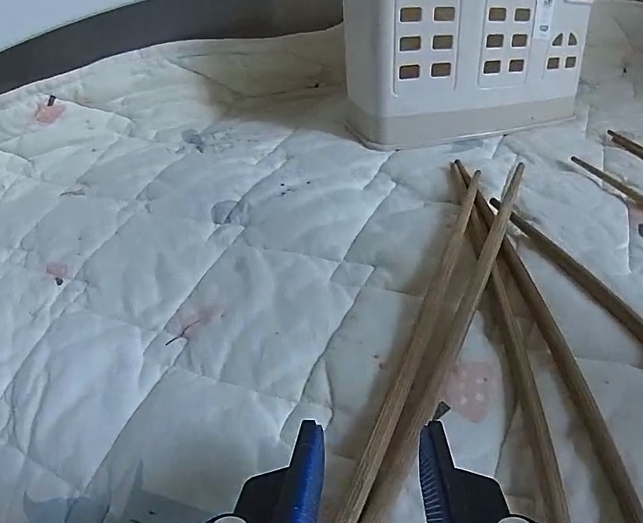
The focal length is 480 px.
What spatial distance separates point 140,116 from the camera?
36.5 centimetres

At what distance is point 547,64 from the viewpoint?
31.3 cm

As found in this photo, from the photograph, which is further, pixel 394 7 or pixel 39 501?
pixel 394 7

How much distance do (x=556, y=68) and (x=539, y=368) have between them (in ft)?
0.857

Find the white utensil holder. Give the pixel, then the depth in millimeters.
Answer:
[457,49], 286 millimeters

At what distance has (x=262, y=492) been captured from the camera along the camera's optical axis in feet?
0.282

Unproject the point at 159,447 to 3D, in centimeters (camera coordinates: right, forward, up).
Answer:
(-5.9, 15.8, -6.5)

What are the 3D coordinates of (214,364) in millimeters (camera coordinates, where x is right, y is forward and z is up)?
(-43, 187, -40)

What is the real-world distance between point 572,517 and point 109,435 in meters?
0.167

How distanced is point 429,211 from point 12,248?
26.3 cm

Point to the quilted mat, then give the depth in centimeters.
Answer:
(147, 292), 22.5 centimeters

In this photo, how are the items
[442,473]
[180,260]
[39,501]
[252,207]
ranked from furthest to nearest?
1. [252,207]
2. [180,260]
3. [39,501]
4. [442,473]

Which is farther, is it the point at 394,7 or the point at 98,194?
the point at 98,194

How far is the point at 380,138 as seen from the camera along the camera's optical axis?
1.048 ft

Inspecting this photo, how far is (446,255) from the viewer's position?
0.728 feet

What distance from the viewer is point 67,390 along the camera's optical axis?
0.596 ft

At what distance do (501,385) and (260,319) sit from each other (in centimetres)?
10.2

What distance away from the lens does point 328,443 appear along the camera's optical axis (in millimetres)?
155

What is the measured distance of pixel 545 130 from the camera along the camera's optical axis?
33.2 centimetres
